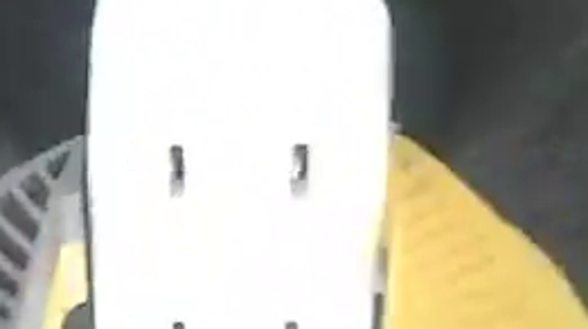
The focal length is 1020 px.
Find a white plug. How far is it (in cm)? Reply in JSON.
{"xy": [239, 82], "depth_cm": 10.5}
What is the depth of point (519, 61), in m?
0.12
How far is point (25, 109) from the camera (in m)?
0.12
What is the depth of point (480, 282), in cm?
10.0
